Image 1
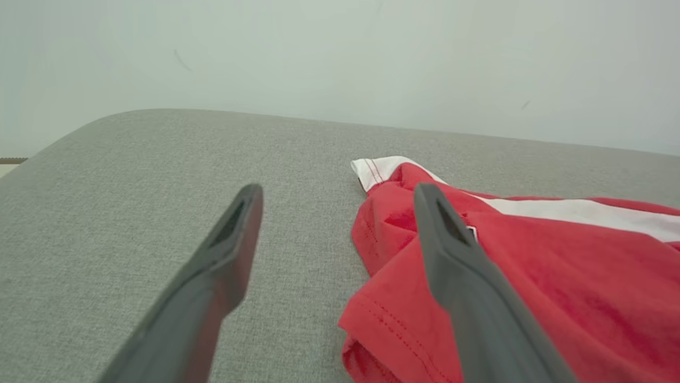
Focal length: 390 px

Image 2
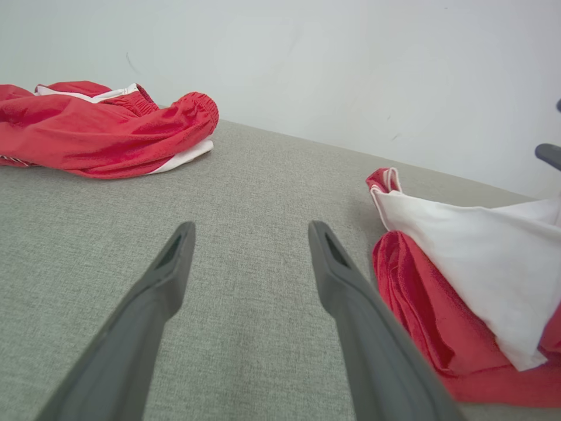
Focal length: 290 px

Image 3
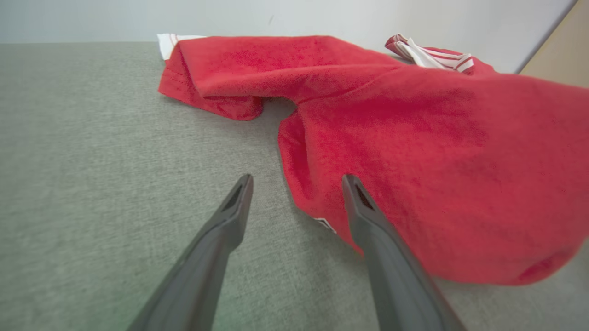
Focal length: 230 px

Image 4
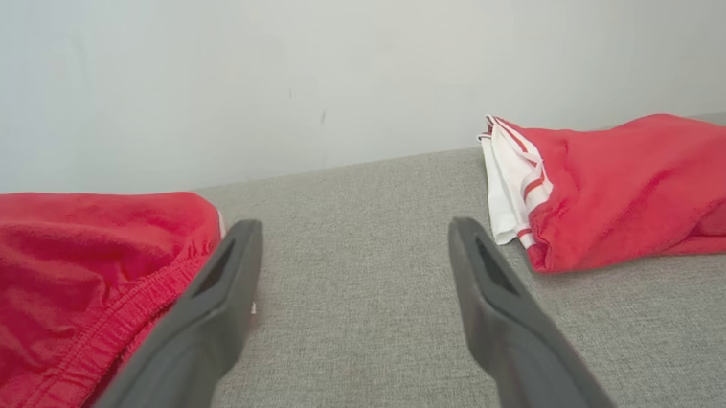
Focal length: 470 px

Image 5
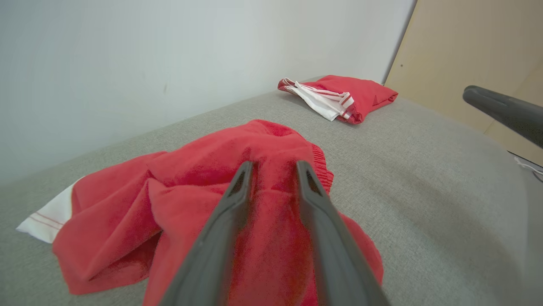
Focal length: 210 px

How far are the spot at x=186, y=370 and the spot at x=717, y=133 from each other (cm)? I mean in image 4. 32.7 centimeters
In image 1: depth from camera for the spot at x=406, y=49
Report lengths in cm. 55.6 centimeters
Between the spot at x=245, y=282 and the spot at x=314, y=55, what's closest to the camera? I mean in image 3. The spot at x=245, y=282
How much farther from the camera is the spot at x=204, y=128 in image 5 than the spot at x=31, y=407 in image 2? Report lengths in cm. 20.6 centimeters
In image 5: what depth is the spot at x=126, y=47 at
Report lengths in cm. 35.3 centimeters
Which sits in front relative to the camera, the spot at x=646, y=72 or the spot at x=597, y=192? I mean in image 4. The spot at x=597, y=192
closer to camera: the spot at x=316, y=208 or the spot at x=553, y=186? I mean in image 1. The spot at x=316, y=208
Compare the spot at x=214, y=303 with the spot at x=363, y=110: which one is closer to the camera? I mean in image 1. The spot at x=214, y=303
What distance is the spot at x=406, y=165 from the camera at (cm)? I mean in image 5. 29.9 centimeters
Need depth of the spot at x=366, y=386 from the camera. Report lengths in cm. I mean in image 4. 20.9 centimeters
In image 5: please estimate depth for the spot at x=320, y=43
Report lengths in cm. 71.8 centimeters
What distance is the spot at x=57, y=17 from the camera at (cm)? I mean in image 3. 31.0 centimeters
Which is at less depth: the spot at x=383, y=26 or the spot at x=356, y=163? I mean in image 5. The spot at x=356, y=163
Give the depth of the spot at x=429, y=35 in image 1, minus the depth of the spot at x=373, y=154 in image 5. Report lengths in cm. 23.9 centimeters
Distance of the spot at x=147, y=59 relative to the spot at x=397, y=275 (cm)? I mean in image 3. 25.4 centimeters
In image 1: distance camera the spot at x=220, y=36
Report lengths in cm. 55.1 centimeters
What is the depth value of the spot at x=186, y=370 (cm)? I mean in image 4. 7.0 centimeters
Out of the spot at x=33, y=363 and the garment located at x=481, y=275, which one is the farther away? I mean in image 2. The garment located at x=481, y=275
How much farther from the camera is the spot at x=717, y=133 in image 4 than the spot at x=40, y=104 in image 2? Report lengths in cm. 6.0 centimeters
